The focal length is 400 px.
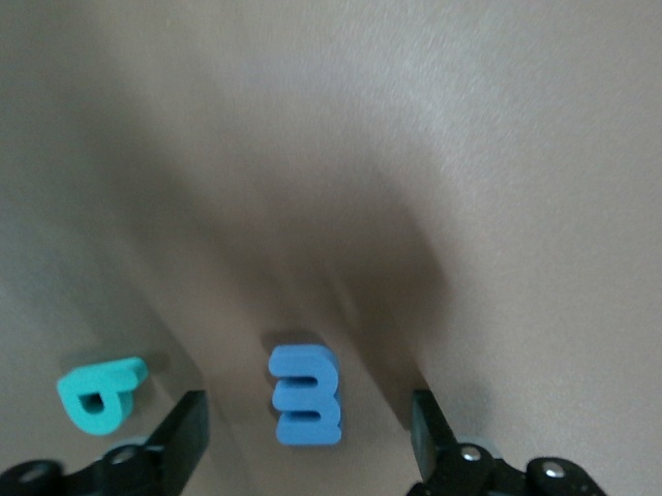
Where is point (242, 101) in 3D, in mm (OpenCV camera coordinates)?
(-29, -47, 125)

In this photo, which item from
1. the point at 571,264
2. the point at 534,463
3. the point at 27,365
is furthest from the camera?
the point at 27,365

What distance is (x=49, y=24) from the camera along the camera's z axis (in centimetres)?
12.4

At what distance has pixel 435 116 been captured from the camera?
12.2 centimetres

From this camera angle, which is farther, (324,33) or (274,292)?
(274,292)

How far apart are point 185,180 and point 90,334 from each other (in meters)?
0.071

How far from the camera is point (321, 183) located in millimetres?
130

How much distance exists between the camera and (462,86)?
0.393 ft

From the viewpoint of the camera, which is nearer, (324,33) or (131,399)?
(324,33)

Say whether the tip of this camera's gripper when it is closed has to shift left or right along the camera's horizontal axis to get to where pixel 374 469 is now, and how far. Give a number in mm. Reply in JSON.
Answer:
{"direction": "right", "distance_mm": 26}

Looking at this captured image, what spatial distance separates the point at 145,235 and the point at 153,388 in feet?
0.196

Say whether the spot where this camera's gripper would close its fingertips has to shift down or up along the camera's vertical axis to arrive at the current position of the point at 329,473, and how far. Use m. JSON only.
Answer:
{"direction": "down", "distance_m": 0.024}

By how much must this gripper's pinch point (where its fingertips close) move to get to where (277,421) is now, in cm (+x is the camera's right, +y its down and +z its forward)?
(-1.1, 0.2, -1.2)

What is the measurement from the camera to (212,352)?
147 mm

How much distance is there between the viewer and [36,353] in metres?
0.152

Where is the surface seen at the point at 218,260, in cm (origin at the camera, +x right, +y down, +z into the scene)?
(-4.0, 0.3, 13.8)

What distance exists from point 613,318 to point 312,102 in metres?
0.122

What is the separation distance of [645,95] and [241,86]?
12.1 cm

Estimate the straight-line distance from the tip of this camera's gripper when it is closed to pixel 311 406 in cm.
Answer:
2.2

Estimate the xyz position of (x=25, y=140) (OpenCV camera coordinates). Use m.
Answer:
(-0.103, -0.038, 0.133)

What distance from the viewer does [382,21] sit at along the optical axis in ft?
0.384

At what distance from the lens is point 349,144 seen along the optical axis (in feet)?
0.414

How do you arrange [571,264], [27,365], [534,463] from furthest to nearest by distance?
[27,365]
[571,264]
[534,463]

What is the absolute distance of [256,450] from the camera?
0.511 ft

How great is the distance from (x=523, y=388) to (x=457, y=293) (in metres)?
0.043

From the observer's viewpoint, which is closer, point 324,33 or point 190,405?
point 324,33
